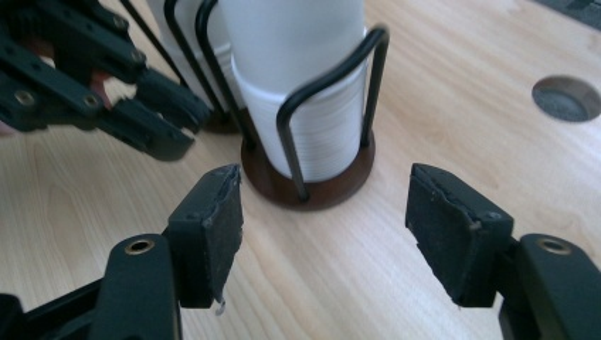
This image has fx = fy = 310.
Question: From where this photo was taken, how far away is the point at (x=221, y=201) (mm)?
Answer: 76

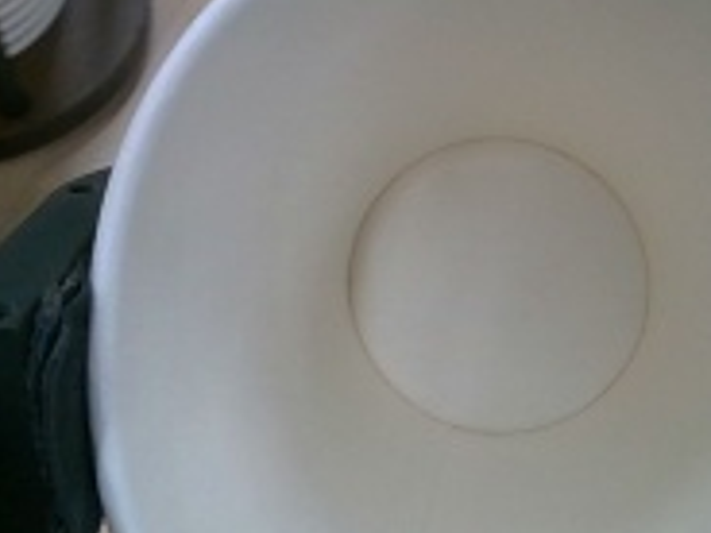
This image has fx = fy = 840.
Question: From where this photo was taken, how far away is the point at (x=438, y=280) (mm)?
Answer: 124

